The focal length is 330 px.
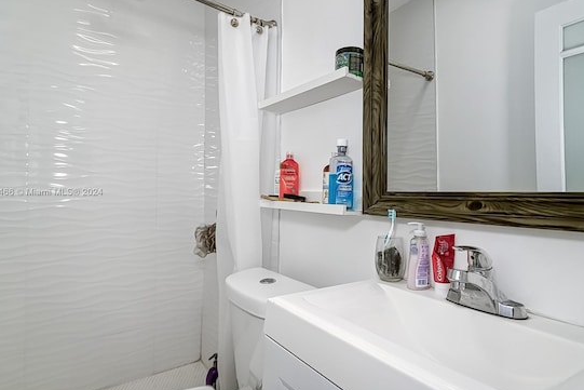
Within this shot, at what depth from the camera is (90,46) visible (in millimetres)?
1754

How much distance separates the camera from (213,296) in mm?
1950

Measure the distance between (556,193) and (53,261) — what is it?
201 cm

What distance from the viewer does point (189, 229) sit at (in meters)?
2.04

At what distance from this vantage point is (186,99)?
2.02 m

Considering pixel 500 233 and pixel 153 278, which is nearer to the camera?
pixel 500 233

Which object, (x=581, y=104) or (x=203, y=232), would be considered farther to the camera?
(x=203, y=232)

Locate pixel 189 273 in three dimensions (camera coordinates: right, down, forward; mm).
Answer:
(-621, 481, 2042)

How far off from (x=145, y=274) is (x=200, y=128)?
92 centimetres

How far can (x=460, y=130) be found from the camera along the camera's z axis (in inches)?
30.6

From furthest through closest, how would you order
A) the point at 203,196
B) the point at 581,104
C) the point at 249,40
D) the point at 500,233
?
1. the point at 203,196
2. the point at 249,40
3. the point at 500,233
4. the point at 581,104

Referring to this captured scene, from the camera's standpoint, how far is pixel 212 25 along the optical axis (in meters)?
2.00

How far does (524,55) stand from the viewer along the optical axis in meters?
0.66

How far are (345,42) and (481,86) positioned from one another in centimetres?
53

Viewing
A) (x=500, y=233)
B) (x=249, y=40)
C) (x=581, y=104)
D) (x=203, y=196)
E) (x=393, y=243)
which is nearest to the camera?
(x=581, y=104)

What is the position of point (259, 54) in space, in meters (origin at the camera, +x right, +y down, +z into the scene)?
(-0.14, -0.62, 1.46)

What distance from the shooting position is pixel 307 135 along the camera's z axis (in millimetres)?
1310

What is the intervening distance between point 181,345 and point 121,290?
19.8 inches

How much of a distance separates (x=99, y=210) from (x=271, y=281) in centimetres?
115

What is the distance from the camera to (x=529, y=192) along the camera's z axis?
632 millimetres

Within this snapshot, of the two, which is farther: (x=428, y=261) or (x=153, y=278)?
(x=153, y=278)

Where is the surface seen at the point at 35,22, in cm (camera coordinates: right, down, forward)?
(-122, -83, 163)

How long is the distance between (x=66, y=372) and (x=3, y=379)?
0.23 meters
